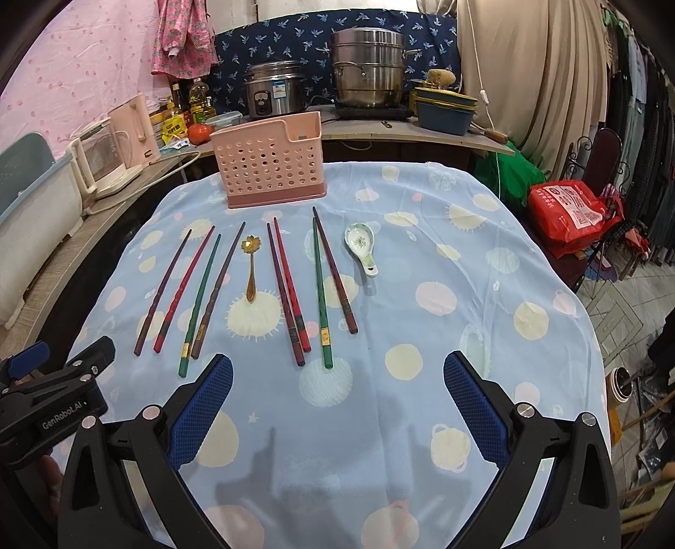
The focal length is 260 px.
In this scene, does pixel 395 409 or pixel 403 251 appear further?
pixel 403 251

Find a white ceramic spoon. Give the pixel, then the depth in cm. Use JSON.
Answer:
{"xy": [362, 247], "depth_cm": 32.6}

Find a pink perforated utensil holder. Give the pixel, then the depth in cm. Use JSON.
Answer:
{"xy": [270, 163], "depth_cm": 38.5}

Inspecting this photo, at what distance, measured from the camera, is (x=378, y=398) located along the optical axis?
0.199 metres

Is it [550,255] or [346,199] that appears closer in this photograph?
[346,199]

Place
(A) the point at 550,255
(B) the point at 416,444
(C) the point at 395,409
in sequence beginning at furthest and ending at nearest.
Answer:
(A) the point at 550,255 → (C) the point at 395,409 → (B) the point at 416,444

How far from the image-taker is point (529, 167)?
80.6 cm

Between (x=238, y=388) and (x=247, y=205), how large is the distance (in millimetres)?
333

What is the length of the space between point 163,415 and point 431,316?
0.786 feet

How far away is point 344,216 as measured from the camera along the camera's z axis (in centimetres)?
37.8

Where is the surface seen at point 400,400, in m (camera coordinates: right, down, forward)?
(0.050, 0.095, 0.196)

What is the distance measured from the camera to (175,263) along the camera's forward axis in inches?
13.27

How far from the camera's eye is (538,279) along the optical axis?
0.846ft

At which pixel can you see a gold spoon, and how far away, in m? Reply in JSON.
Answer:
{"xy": [252, 266], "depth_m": 0.321}

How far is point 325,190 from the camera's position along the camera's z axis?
43.7cm

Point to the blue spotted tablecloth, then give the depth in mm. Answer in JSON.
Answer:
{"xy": [443, 262], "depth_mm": 300}

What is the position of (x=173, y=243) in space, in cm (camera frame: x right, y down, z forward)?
(-28.0, -6.8, 37.4)

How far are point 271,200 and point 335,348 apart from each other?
30.5 centimetres

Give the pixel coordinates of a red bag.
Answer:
(570, 211)

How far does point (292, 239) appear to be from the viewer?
355 millimetres

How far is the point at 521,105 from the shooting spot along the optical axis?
0.778 meters

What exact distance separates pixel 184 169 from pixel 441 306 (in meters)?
0.881
